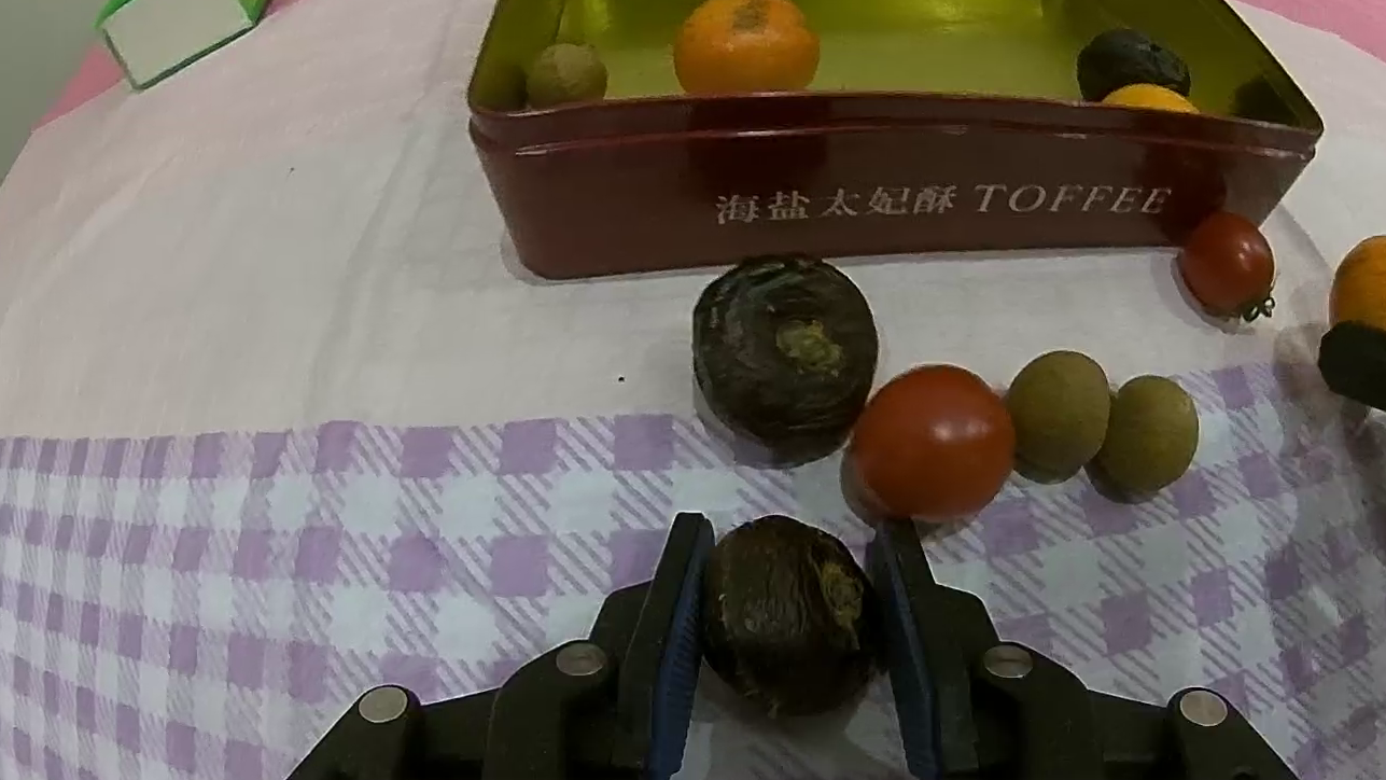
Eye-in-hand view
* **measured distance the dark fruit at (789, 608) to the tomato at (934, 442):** 4 cm
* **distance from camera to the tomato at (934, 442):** 12 cm
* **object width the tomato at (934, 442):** 3 cm
